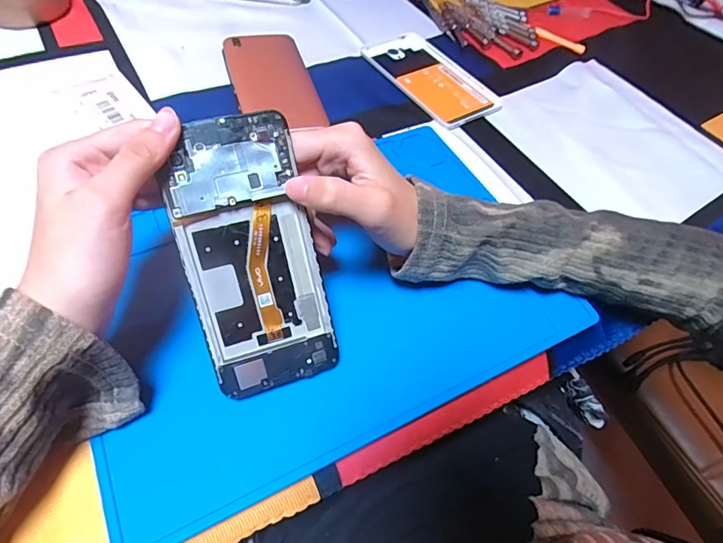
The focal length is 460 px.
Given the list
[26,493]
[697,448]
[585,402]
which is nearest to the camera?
[26,493]

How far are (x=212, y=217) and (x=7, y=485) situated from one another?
15.2 centimetres

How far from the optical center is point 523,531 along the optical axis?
279 mm

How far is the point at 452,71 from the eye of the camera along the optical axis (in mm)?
481

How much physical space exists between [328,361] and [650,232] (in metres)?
0.226

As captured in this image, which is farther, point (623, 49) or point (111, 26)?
point (623, 49)

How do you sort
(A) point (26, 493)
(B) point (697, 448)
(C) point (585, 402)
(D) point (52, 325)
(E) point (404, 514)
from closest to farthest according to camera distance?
(D) point (52, 325), (A) point (26, 493), (E) point (404, 514), (C) point (585, 402), (B) point (697, 448)

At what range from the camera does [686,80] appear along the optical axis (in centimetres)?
55.1

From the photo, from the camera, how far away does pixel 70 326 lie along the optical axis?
0.199m

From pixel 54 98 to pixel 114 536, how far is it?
0.364 m

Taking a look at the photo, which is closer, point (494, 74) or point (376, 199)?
point (376, 199)

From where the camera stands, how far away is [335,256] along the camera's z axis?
1.092 ft

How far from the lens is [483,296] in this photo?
0.323 meters

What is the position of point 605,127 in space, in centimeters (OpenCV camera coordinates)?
(23.7, -13.9, 44.1)

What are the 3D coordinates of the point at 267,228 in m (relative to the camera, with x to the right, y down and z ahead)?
(-0.052, -0.024, 0.252)

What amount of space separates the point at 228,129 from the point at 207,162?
0.066 ft

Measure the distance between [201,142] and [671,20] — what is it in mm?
654

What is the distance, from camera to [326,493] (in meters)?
0.266

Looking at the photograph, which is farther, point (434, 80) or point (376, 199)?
point (434, 80)

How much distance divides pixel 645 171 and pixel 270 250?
35.6cm

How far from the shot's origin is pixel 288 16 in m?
0.525

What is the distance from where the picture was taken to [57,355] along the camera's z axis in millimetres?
197

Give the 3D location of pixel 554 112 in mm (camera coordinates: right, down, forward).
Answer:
(193, -159, 456)
